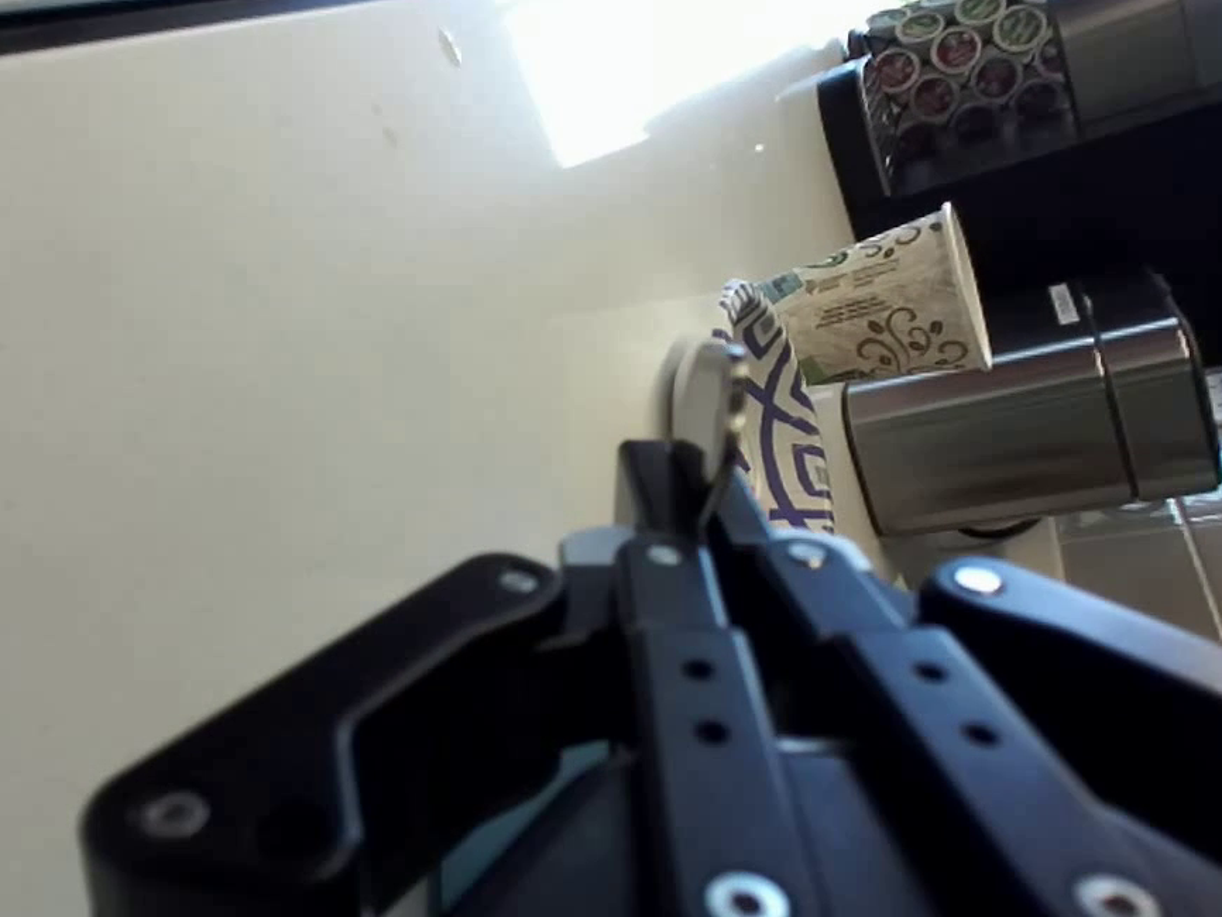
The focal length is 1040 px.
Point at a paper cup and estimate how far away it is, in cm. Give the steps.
Location: (876, 308)
Opposite edges: (854, 246), (908, 373)
Span in pixels = sqrt((908 - 854)^2 + (373 - 246)^2) = 138 px
Physical span ≈ 7.0 cm
Depth = focal length * physical span / span in pixels = 1040 * 7.0 / 138 = 52.8 cm
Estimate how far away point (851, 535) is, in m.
0.696
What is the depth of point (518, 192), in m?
0.358
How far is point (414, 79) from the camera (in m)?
0.311
